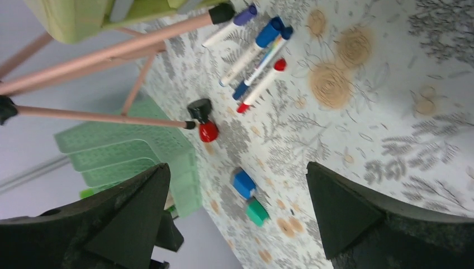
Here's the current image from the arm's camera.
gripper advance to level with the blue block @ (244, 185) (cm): 13
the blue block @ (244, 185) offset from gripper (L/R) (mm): right 10
